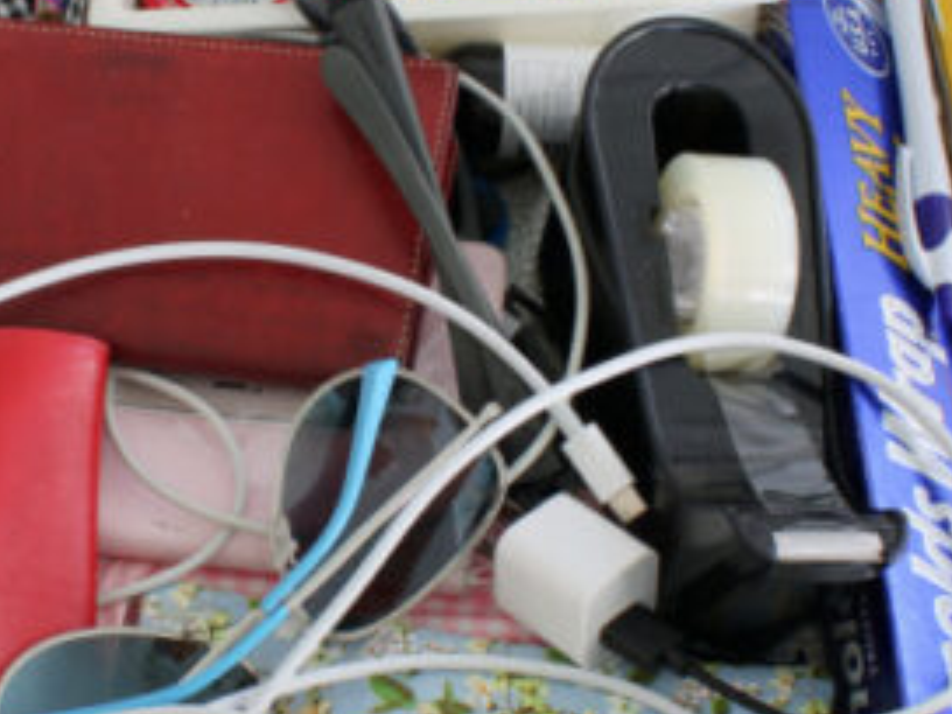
(1) Tell me the distance from the viewpoint to the red leather wallet at pixel [85, 180]. Give it in inches. Reply in plain English.
Solution: Around 32.7 in.
(2) Tell me the distance from the viewpoint to pixel [15, 141]. Give it in inches. Reply in plain English.
Solution: Around 33.0 in.
(3) Tell me the distance from the viewpoint to the black tape dispenser. Give it in inches. Reply in plain English.
Solution: Around 30.9 in.
(4) Tell me the distance from the viewpoint to the blue box at pixel [915, 470]. Give it in inches. Reply in plain English.
Solution: Around 30.5 in.
(5) Tell me the distance from the viewpoint to pixel [61, 628]. Give it in inches. Reply in plain English.
Solution: Around 30.4 in.
(6) Tell me the distance from the viewpoint to pixel [183, 106]. Give it in inches. Reply in plain English.
Solution: Around 33.0 in.
(7) Estimate the camera's range to pixel [89, 92]. Give it in inches. Reply in plain English.
Solution: Somewhere near 33.2 in.
(8) Roughly how far is the blue box at pixel [915, 470] from the black tape dispenser at pixel [691, 271] in the actual scene? Give it in inches. Reply in plain English.
Solution: They're about 3.1 in apart.
